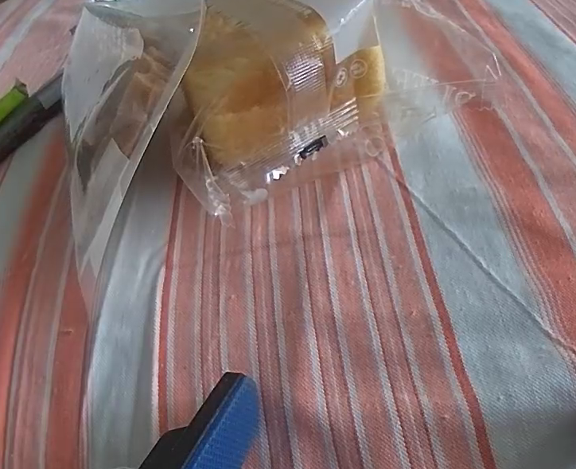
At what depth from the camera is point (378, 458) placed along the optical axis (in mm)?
94

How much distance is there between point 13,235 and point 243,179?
0.344 feet

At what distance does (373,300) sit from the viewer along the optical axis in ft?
0.392

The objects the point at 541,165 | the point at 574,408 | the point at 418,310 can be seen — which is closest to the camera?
the point at 574,408

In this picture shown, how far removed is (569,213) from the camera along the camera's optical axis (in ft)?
0.403

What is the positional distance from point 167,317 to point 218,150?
0.159ft

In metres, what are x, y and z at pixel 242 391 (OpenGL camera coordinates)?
(-0.011, -0.032, -0.100)

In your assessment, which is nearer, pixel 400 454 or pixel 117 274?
pixel 400 454

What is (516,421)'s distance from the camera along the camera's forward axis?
9.1cm

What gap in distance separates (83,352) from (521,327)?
11.9 centimetres

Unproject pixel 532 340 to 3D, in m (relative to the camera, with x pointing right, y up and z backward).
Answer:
(0.056, -0.025, -0.102)

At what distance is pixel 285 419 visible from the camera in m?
0.105

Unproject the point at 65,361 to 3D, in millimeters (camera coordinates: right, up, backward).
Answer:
(-67, -35, -131)

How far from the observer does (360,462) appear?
95 millimetres

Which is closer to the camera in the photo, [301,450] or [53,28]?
[301,450]

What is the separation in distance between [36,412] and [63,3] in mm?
397

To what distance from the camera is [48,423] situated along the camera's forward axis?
4.69 inches

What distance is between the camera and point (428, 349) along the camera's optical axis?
0.353ft

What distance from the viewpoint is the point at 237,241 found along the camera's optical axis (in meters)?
0.143

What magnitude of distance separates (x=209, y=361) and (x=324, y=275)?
3.7 cm

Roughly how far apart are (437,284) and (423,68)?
92mm

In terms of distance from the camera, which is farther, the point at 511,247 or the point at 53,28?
the point at 53,28

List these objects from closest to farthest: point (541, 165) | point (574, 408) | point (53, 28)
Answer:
point (574, 408) → point (541, 165) → point (53, 28)
